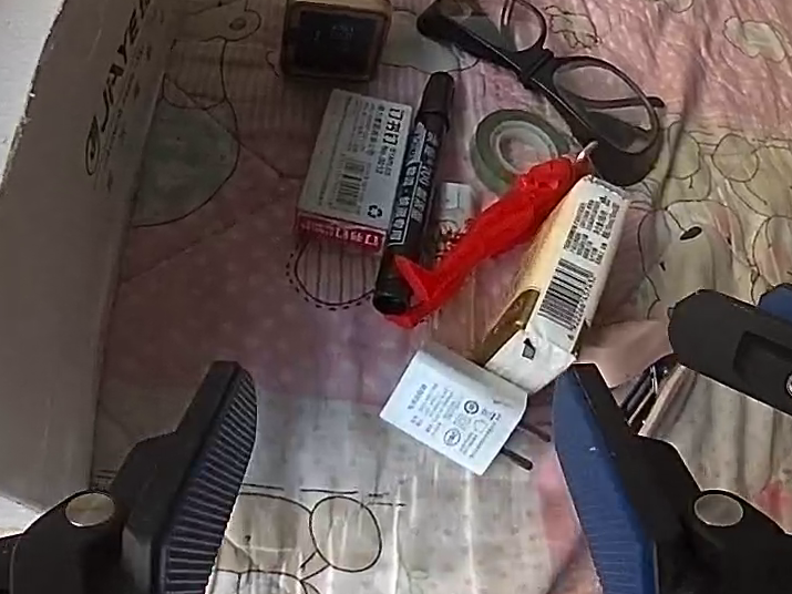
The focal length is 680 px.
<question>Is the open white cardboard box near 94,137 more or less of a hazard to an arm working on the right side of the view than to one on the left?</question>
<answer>less</answer>
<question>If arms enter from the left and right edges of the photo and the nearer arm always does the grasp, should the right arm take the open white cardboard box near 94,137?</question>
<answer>no</answer>
